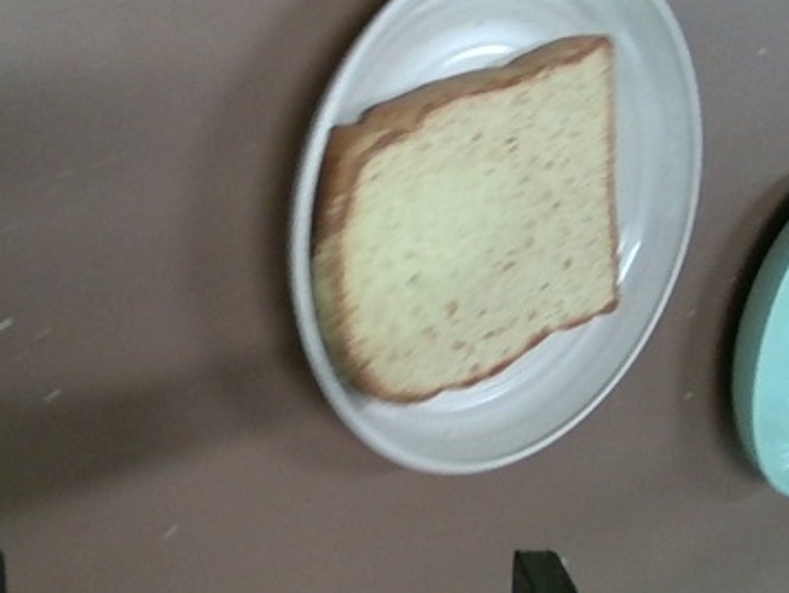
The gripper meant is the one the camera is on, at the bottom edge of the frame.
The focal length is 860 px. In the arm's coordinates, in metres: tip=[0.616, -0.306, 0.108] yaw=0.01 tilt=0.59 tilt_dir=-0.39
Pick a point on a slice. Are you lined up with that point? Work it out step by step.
Slice: pixel (465, 211)
Spot straight below the gripper: (76, 354)
Offset right in the picture: about 0.135 m
Offset up in the picture: about 0.027 m
Picture right, in the arm's axes = (cos(yaw), sin(yaw)) = (cos(0.01), sin(0.01)) = (1.000, 0.010)
Picture up, in the arm's axes = (-sin(yaw), cos(yaw)) = (-0.010, 1.000)
Move = offset right * picture right + offset up * picture up = 0.135 * (1.000, 0.010) + 0.027 * (-0.010, 1.000) = (0.135, 0.028) m
Target = tip + move = (0.616, -0.306) + (0.135, 0.028) = (0.751, -0.278) m
Length of the move = sqrt(0.135^2 + 0.028^2) = 0.138 m
Lined up (within 0.02 m)? 0.138 >= 0.02, so no
